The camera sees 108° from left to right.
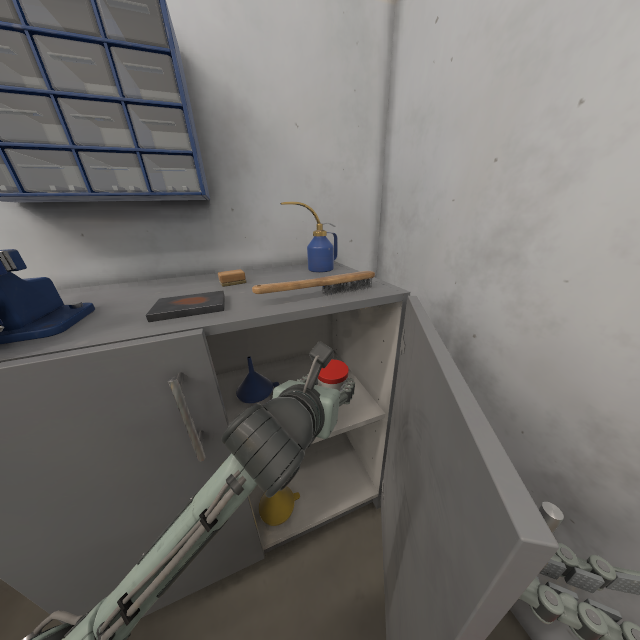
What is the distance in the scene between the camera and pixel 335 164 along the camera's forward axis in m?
0.71

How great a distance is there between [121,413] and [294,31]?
907mm

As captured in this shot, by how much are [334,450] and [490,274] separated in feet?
2.65

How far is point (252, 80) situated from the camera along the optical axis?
0.57 m

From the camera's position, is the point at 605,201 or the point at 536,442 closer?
the point at 605,201

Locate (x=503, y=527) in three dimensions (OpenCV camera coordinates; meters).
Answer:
(0.107, 0.121, 0.135)

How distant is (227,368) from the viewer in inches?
32.45

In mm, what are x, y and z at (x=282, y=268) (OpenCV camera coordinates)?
(-120, -165, 741)

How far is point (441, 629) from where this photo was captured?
0.711 feet

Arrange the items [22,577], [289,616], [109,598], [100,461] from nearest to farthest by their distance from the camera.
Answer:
1. [109,598]
2. [100,461]
3. [22,577]
4. [289,616]

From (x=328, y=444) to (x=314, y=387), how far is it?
0.75 meters

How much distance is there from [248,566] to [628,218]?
1.15 metres

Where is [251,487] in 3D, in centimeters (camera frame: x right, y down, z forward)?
(-6.1, 14.8, 20.4)

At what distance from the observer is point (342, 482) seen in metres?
0.81

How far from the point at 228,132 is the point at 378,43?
19.03 inches

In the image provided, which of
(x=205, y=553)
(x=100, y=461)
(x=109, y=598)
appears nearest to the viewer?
(x=109, y=598)

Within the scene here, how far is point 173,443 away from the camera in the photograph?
40.4 cm

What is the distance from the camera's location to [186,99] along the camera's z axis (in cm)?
44.6

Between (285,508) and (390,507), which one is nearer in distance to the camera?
(390,507)

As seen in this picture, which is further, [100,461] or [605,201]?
[100,461]

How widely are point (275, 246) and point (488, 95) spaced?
589 mm

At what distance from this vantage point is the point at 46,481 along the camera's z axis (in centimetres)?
35.2

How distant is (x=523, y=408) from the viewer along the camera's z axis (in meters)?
0.49
